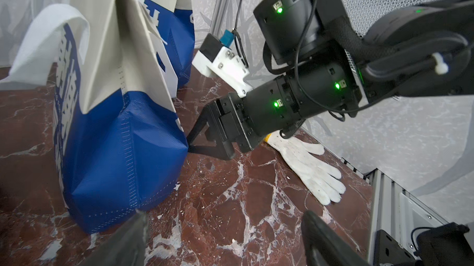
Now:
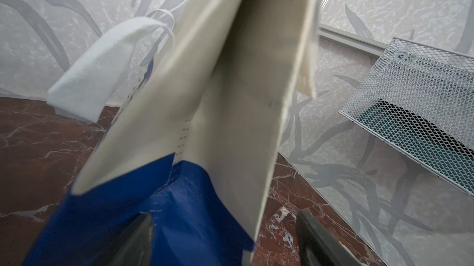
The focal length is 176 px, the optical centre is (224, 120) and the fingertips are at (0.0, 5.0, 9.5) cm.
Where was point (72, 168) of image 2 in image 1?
[43, 118]
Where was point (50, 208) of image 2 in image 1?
[40, 146]
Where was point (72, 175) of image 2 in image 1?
[45, 124]
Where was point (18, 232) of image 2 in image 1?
[23, 163]
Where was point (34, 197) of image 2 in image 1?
[22, 142]
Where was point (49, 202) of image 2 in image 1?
[36, 143]
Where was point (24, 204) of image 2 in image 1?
[16, 147]
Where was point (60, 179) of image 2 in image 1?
[36, 128]
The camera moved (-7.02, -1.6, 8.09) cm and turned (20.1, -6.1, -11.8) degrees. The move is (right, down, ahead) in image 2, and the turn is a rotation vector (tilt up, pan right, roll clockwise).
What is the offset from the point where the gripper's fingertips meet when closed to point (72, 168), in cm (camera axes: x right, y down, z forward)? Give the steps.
Match in image 1: (43, 118)
Lens distortion: small, but non-square pixels can throw off triangulation
Estimated depth ≈ 25.0 cm
Right of the camera ≈ -21.6 cm
Down from the camera ≈ 6.4 cm
Offset = (right, down, depth) − fingertips = (-21.6, 6.4, 25.0) − (0.0, 5.0, 9.5) = (-21.6, 1.4, 15.5) cm
Would closing now pinch that exact spot? no
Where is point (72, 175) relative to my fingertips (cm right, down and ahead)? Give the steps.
Match in image 1: (45, 124)
Lens distortion: small, but non-square pixels can throw off triangulation
Estimated depth ≈ 24.1 cm
Right of the camera ≈ -20.9 cm
Down from the camera ≈ 7.1 cm
Offset = (right, down, depth) − fingertips = (-20.9, 7.1, 24.1) − (0.0, 5.0, 9.5) = (-20.9, 2.1, 14.6) cm
Would closing now pinch that exact spot? no
